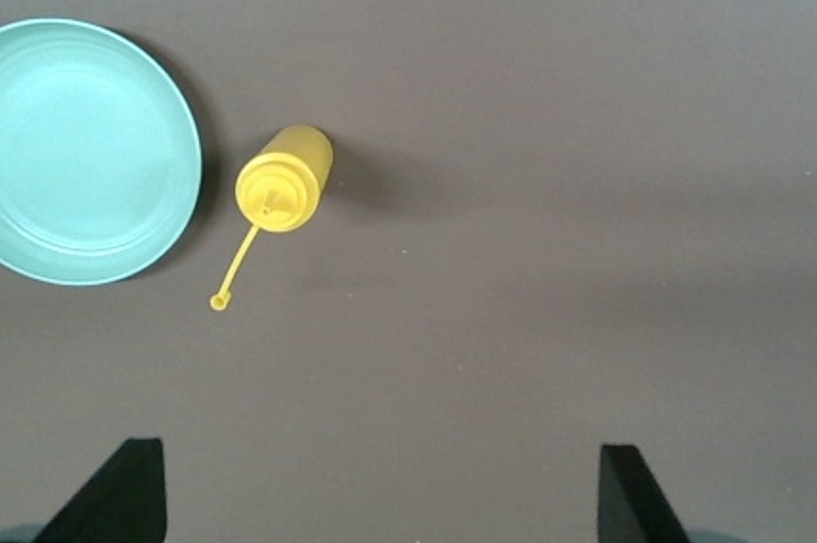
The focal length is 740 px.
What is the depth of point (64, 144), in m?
0.56
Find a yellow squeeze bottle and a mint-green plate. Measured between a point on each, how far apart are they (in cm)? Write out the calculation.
Yellow squeeze bottle: pixel (282, 182), depth ≈ 41.7 cm
Mint-green plate: pixel (64, 157), depth ≈ 55.9 cm
Gap in the image plane ≈ 19.7 cm
Depth gap = 55.9 - 41.7 = 14.2 cm
Total distance = √(gap in the image plane² + depth gap²) = √(19.7² + 14.2²) = 24.3 cm
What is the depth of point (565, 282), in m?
0.59
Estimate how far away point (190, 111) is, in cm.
53.2
